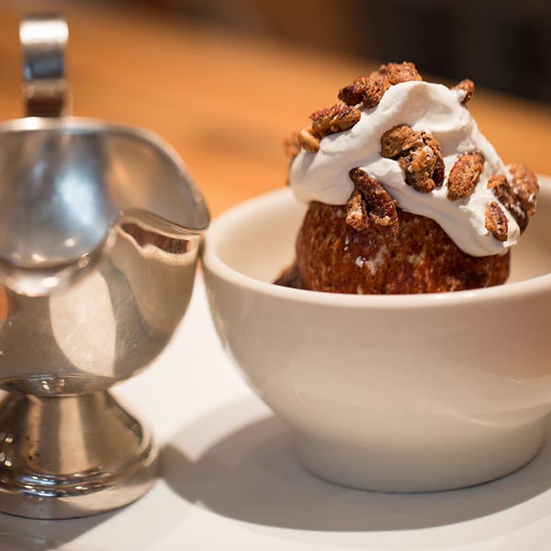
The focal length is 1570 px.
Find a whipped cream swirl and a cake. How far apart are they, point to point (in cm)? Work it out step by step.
Whipped cream swirl: pixel (368, 158), depth ≈ 46.2 cm
Cake: pixel (402, 191), depth ≈ 45.6 cm
Difference in the image plane ≈ 1.4 cm
Depth difference = 46.2 - 45.6 = 0.6 cm
Total distance = √(difference in the image plane² + depth difference²) = √(1.4² + 0.6²) = 1.5 cm
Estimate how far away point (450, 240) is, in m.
0.468
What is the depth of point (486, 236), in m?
0.459
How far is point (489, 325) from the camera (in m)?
0.434
